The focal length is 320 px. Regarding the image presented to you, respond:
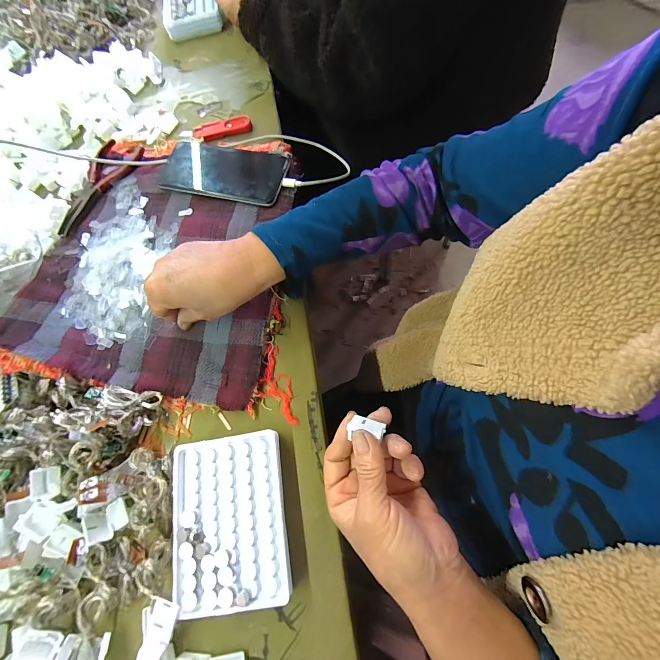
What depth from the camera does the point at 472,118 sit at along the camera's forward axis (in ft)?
1.797

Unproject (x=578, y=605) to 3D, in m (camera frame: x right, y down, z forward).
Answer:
(0.141, 0.156, 0.183)

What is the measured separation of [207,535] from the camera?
0.271m

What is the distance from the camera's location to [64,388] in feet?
1.004

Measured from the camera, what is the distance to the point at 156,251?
0.381 meters

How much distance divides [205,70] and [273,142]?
241mm

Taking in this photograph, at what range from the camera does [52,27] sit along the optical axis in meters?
0.514

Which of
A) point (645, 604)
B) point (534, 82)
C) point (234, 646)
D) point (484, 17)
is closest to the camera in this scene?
point (645, 604)

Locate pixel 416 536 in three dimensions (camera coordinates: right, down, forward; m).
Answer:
(0.058, 0.137, 0.214)

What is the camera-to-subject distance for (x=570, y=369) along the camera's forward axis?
0.623 feet

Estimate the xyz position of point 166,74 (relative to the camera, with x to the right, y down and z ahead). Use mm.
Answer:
(-268, -419, 529)

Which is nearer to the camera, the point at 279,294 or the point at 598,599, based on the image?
the point at 598,599

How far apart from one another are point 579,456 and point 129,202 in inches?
20.48

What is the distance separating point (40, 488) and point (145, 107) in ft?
1.747

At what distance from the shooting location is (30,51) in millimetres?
519

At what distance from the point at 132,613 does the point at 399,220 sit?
42.2 centimetres

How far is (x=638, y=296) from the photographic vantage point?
0.549ft

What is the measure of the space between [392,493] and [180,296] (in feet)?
0.784

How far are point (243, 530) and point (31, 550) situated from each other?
0.178 metres

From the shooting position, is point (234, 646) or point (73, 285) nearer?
point (234, 646)

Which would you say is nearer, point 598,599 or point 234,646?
point 598,599

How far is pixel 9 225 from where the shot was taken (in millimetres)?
405

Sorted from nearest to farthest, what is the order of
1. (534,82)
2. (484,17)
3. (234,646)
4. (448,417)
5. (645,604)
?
(645,604) → (234,646) → (448,417) → (484,17) → (534,82)
